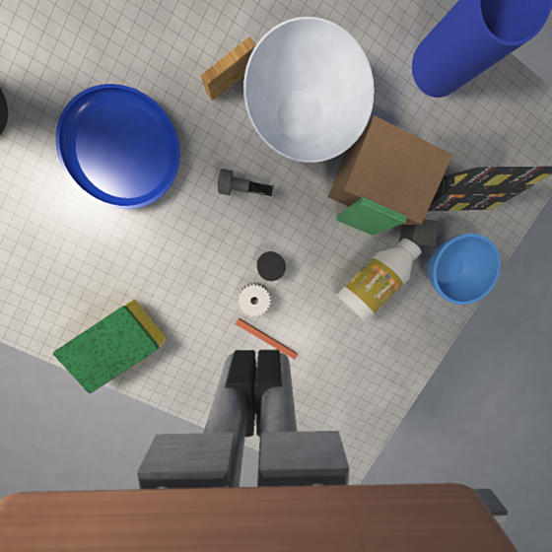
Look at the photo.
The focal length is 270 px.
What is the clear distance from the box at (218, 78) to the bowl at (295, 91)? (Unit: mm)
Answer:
17 mm.
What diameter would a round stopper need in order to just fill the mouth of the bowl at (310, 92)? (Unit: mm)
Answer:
135 mm.
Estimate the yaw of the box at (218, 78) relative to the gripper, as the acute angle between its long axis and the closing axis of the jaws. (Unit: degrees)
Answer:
36 deg.
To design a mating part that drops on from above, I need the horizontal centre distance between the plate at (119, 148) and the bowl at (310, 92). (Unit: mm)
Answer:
223 mm.
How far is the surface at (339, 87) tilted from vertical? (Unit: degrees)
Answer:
37 deg.
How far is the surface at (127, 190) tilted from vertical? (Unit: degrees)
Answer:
90 deg.
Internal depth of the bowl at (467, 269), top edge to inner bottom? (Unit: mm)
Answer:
37 mm.
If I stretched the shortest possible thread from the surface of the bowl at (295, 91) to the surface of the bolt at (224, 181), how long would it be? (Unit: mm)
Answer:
40 mm.
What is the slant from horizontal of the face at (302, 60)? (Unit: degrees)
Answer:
53 deg.
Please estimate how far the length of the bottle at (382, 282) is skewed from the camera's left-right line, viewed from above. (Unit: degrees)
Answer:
46 deg.
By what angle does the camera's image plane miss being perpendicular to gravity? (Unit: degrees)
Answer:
11 deg.
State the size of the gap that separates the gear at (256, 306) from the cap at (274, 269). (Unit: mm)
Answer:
10 mm.
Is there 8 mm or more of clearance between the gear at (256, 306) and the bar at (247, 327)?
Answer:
Yes.
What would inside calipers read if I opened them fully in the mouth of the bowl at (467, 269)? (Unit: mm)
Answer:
87 mm.
